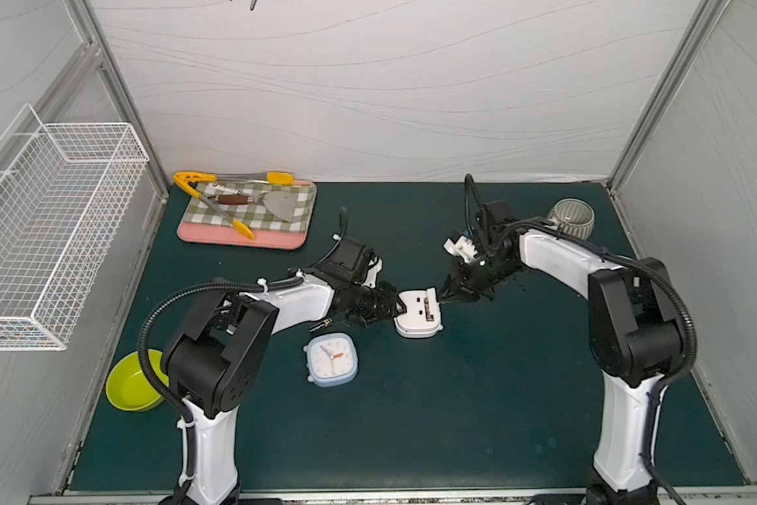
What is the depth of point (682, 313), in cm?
49.8
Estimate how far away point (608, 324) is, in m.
0.56
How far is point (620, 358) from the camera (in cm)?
54.8
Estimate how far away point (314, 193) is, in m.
1.20
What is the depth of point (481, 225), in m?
0.87
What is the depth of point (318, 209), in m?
1.20
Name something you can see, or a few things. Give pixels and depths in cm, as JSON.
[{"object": "blue white alarm clock", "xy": [331, 360], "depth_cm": 89.5}, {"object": "checkered green cloth", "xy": [303, 220], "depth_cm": 114.4}]
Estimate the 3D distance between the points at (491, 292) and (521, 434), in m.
0.25
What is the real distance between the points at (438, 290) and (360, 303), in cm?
19.2
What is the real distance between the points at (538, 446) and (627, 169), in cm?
74.1
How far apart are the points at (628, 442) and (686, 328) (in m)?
0.21
